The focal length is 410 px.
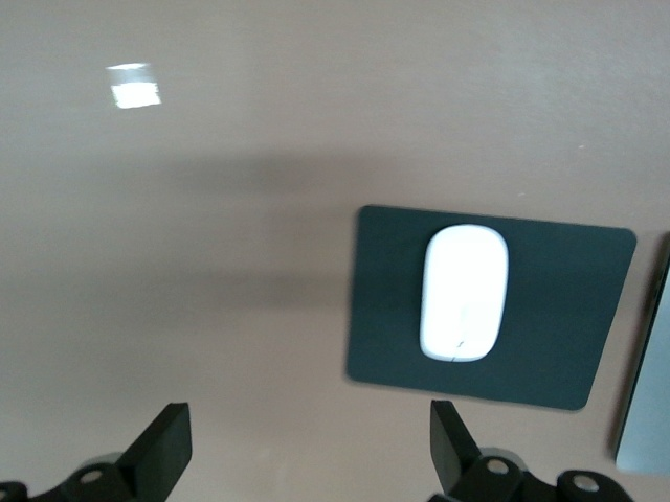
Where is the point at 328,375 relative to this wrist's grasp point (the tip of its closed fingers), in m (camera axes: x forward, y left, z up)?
(0.203, -0.001, -0.047)

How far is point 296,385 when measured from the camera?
37.4 centimetres

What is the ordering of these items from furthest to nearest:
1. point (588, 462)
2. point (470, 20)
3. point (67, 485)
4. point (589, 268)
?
1. point (588, 462)
2. point (589, 268)
3. point (470, 20)
4. point (67, 485)

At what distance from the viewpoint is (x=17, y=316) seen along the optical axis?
0.391 metres

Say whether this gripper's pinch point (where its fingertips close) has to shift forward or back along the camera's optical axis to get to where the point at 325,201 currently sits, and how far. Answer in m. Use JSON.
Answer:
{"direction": "forward", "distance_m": 0.153}

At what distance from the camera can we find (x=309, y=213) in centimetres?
32.2

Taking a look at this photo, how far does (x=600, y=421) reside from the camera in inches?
13.65

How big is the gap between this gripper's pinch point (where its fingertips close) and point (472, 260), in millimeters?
178

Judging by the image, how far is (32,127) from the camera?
32.9cm

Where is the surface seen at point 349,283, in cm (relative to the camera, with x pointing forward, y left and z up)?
(33.7, -0.9, -2.4)

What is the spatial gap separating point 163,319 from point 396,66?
29.0cm

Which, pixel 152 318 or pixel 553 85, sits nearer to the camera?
pixel 553 85

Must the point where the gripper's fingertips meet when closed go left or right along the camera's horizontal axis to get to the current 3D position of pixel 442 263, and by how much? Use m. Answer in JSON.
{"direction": "right", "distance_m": 0.086}

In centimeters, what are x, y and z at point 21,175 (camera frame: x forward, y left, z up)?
(34.4, 27.1, 6.9)

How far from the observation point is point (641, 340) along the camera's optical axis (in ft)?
1.049

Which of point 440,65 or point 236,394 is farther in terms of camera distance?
point 236,394

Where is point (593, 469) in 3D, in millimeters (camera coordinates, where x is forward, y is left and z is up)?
(362, -229, -192)

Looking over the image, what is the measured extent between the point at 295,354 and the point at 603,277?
10.15 inches

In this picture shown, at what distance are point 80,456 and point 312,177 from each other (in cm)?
40.4

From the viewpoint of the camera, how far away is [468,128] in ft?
0.946

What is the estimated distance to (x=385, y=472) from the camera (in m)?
0.392

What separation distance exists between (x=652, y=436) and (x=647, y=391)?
45 millimetres

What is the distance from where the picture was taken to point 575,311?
1.049 feet

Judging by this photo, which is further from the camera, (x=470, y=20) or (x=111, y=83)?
(x=111, y=83)

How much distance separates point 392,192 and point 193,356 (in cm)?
23.7

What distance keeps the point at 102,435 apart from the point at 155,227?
24.9 cm

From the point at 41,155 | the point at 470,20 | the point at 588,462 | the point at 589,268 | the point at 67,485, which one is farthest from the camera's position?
the point at 588,462
